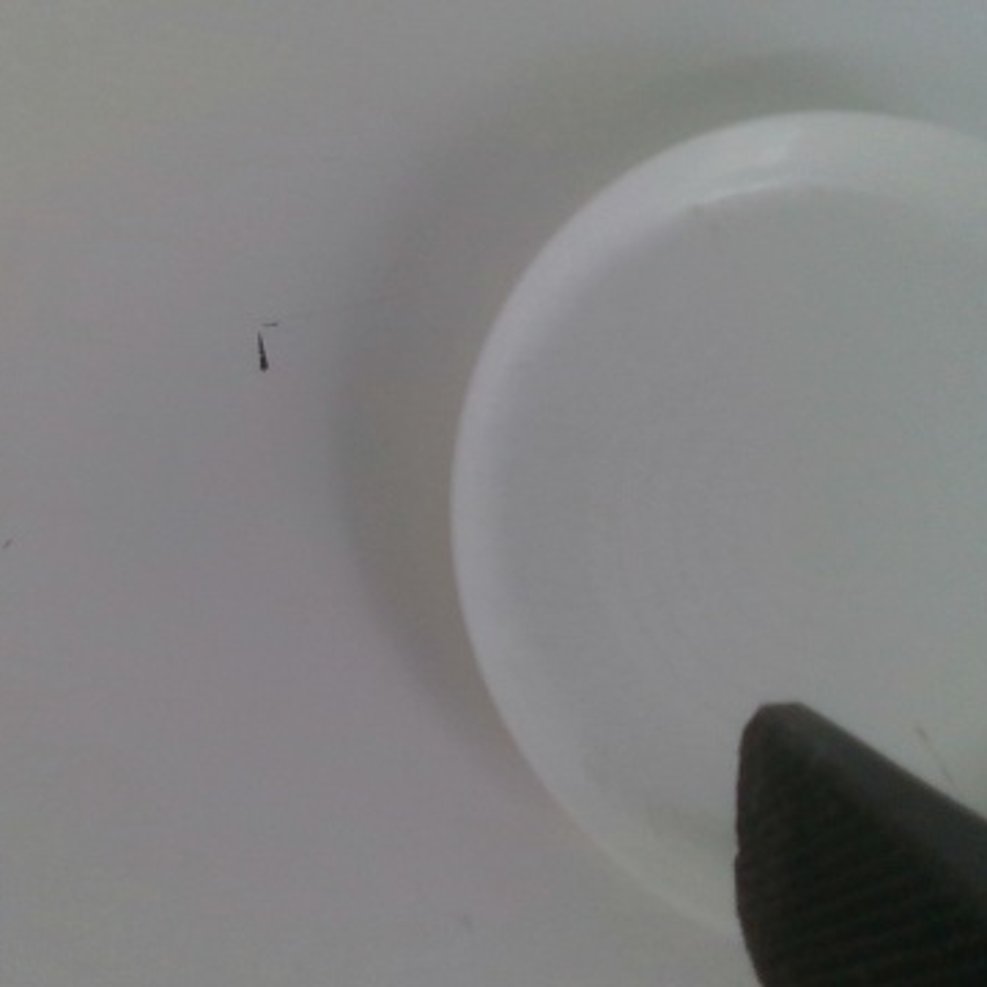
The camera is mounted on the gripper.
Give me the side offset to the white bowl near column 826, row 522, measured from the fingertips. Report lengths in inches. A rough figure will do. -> right 5
